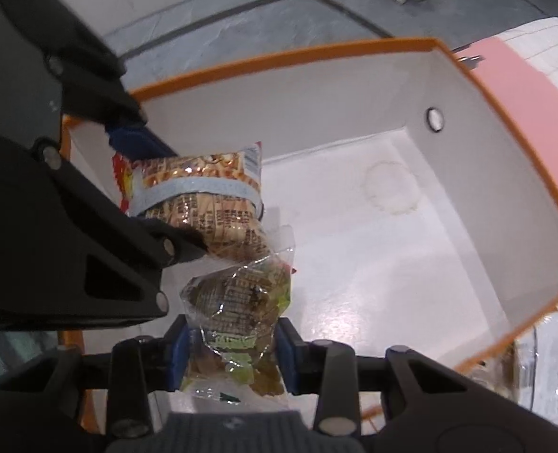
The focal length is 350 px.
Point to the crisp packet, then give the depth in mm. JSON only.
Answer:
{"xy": [201, 201], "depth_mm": 157}

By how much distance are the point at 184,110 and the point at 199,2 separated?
4.163ft

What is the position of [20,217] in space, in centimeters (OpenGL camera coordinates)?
(-5.6, 0.3, -6.3)

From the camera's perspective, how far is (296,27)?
3.556 ft

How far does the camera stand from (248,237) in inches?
6.13

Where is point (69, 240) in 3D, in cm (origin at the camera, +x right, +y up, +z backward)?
(-5.2, -0.3, -7.8)

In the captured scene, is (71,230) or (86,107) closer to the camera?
(71,230)

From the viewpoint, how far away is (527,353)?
210mm

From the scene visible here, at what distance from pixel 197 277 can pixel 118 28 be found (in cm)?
137.3

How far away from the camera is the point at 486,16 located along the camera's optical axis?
127.2cm

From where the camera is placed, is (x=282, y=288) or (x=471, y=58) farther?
(x=471, y=58)

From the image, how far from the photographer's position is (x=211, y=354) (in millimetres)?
123

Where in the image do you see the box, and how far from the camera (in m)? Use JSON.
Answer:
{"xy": [493, 167], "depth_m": 0.233}

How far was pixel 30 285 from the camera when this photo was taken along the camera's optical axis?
0.06 metres

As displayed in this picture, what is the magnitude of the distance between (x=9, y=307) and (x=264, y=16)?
51.57 inches

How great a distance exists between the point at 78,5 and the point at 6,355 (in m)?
1.27

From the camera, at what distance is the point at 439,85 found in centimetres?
26.0

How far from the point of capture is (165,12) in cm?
115.2

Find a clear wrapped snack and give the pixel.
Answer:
(240, 301)

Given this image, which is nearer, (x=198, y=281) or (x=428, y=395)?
(x=428, y=395)
